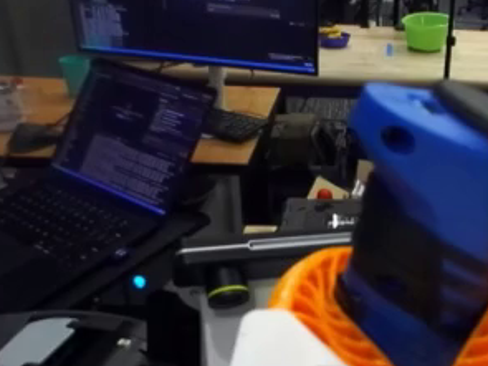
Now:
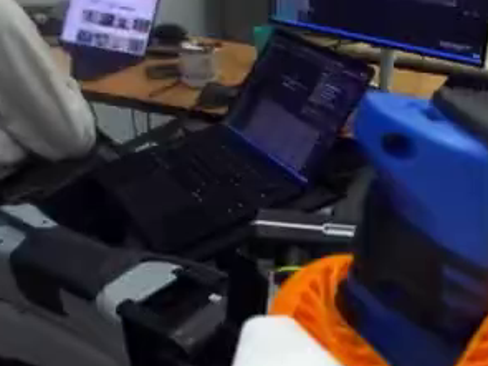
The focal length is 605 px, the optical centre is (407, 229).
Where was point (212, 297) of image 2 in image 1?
[121, 342]
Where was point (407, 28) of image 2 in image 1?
[233, 44]
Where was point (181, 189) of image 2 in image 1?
[19, 244]
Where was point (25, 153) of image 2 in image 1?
out of view
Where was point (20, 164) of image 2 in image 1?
out of view
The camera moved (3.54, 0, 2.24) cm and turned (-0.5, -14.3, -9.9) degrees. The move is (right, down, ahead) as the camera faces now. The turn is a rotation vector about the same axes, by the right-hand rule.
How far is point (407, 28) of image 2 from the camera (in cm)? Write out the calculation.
Match in image 1: (233, 44)
Lens distortion: small
With the camera's turn undone = (233, 44) rotated by (0.5, 14.3, 9.9) degrees = (421, 31)
Disparity in x = 421 - 407 = 14 px
Pixels from centre = 421 - 407 = 14 px
Depth = (focal length * move right - pixels from centre * move ahead) / disparity = (605 * 3.54 - 14 * 2.24) / 14 = (2141.7 - 31.36) / 14 = 2110.34 / 14 = 150.7 cm
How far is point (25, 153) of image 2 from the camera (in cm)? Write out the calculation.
Match in image 1: out of view, so can't triangulate
Depth ≈ 137.0 cm
